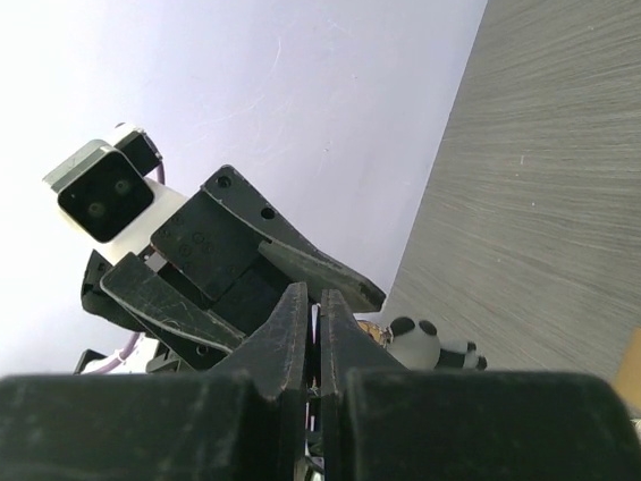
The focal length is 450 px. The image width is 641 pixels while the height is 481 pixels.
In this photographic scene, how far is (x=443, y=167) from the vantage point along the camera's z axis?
2.322 feet

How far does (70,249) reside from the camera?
74.5 cm

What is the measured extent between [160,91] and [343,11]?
32.8 cm

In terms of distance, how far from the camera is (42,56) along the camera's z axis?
68.1 cm

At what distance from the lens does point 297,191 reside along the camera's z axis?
0.786m

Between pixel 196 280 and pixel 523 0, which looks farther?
pixel 523 0

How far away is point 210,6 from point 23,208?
1.460 feet

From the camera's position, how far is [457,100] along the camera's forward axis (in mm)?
717

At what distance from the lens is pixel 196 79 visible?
0.725 metres

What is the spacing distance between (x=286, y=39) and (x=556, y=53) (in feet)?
1.369

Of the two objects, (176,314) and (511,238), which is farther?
(511,238)

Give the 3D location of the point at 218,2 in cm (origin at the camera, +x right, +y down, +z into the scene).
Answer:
(-16.2, -37.7, 70.8)

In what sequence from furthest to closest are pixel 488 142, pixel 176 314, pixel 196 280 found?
1. pixel 488 142
2. pixel 196 280
3. pixel 176 314

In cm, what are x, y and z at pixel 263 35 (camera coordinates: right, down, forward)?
(-9.2, -33.4, 72.8)

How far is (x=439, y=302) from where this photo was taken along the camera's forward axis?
0.607m

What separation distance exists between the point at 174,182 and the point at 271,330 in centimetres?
69.8

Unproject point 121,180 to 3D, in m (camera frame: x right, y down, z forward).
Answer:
(-0.107, -0.032, 0.239)

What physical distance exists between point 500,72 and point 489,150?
0.387 feet

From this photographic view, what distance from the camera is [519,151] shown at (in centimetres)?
51.8

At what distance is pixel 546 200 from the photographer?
0.452 metres

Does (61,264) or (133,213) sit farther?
(61,264)

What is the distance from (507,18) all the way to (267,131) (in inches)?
15.80

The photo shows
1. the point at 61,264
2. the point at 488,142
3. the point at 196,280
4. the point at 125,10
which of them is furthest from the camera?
the point at 61,264
